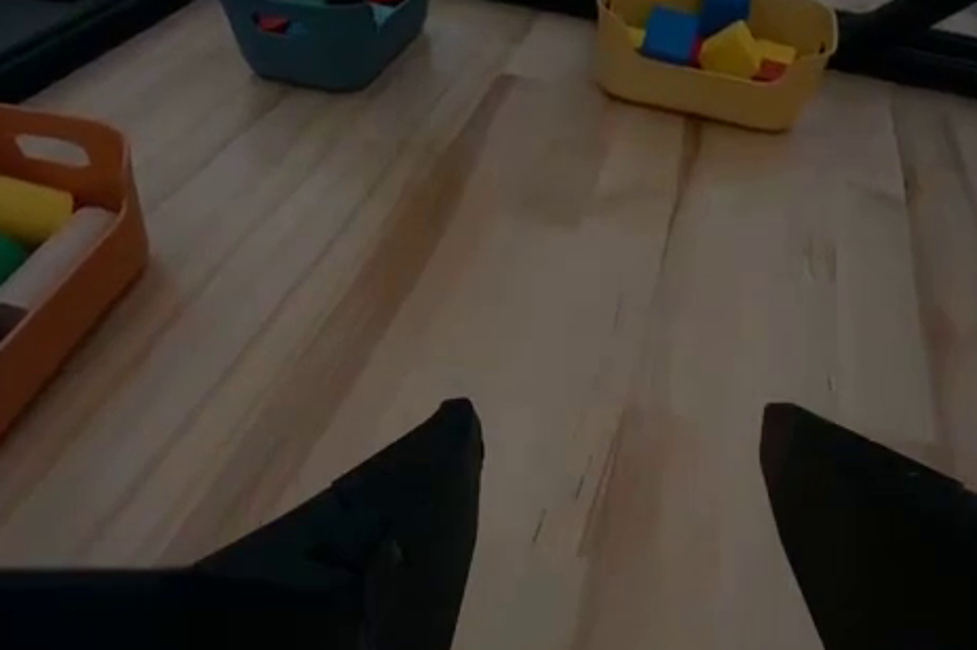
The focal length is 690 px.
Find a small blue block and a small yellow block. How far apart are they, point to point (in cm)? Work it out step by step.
Small blue block: pixel (672, 28), depth ≈ 43.1 cm
Small yellow block: pixel (731, 58), depth ≈ 44.0 cm
Gap across the image ≈ 4.2 cm
Depth gap = 44.0 - 43.1 = 0.9 cm
Straight-line distance = √(gap across the image² + depth gap²) = √(4.2² + 0.9²) = 4.3 cm
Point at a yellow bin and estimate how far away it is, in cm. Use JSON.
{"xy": [792, 20], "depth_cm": 46.6}
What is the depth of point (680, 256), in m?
0.36
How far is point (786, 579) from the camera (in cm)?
24.1
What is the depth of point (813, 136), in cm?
45.7
